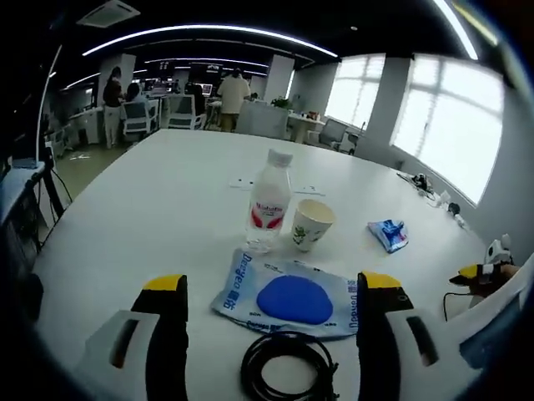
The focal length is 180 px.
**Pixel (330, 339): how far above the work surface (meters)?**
0.000 metres

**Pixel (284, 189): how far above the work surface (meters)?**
0.128 metres

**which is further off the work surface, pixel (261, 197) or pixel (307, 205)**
pixel (261, 197)

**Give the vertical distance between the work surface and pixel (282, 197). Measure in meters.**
0.118 metres

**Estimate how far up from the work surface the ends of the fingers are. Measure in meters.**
0.130 metres

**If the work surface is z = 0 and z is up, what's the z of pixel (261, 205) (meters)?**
0.103 metres

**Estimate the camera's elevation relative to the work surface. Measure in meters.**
0.238 metres

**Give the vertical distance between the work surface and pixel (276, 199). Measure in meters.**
0.115 metres

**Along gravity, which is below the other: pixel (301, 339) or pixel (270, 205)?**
pixel (301, 339)

